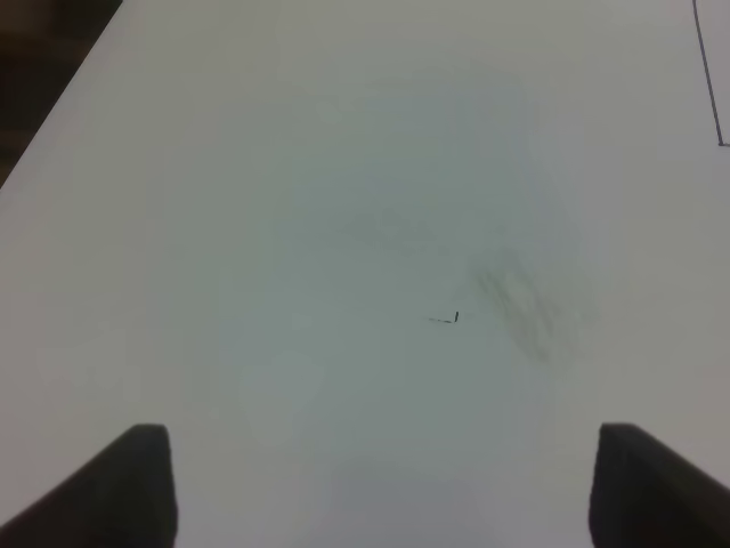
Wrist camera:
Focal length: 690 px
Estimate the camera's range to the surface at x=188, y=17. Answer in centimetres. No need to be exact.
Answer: I'd say 56cm.
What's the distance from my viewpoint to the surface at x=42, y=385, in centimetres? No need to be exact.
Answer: It's about 38cm away.
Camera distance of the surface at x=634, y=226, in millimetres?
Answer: That's 451mm.
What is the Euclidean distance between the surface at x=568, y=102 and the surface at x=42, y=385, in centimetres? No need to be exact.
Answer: They're about 40cm apart.
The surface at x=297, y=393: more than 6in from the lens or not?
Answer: Yep
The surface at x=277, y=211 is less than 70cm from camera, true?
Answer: Yep
